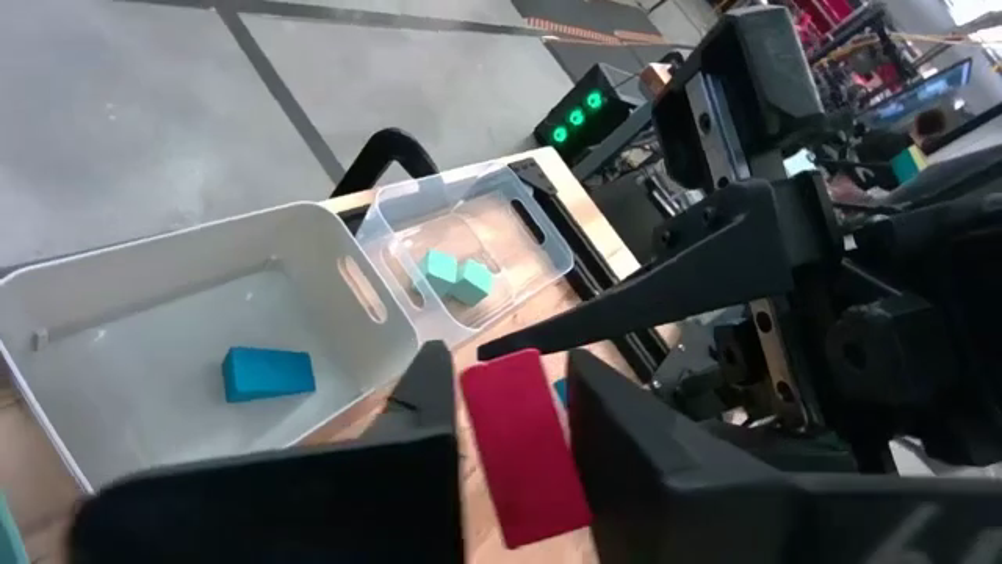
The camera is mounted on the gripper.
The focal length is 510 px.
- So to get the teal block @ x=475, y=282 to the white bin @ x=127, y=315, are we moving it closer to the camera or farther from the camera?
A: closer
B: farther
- A
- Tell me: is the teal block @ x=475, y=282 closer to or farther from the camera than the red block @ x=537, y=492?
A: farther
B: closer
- A
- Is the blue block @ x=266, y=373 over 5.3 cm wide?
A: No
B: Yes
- A
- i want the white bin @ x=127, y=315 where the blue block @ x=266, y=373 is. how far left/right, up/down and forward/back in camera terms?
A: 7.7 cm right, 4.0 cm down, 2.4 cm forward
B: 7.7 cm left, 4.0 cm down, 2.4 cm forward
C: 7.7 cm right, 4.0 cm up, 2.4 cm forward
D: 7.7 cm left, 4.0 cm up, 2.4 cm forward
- A
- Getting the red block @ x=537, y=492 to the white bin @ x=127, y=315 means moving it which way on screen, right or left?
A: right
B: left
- B
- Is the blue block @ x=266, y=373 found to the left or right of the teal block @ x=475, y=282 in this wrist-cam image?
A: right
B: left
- B
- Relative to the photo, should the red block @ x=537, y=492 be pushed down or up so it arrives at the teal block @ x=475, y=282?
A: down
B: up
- B
